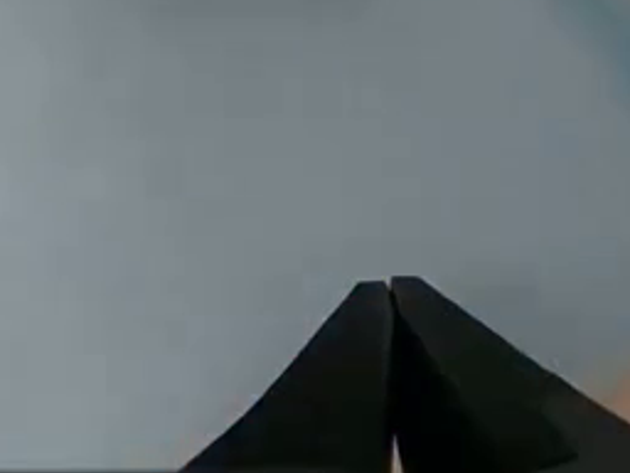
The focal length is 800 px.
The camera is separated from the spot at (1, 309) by 6 inches.
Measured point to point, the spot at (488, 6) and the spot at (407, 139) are 1 inch apart.
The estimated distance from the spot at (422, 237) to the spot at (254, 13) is 2 inches.
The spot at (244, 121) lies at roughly 6 inches from the camera.
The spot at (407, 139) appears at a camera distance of 5 inches.
